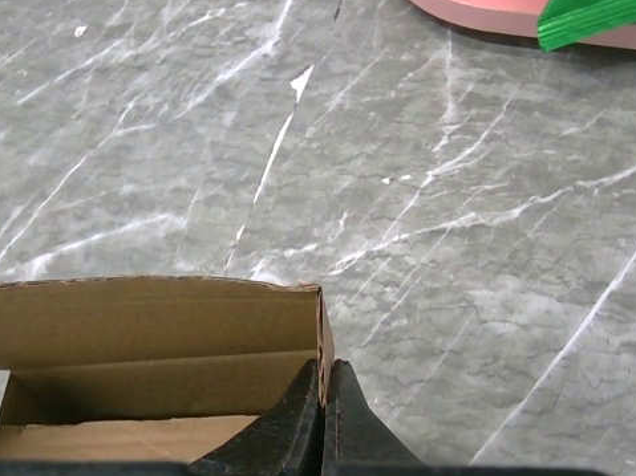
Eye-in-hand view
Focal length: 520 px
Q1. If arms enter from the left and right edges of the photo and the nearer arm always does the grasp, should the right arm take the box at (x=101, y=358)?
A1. No.

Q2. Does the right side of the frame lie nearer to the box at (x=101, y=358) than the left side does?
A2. No.

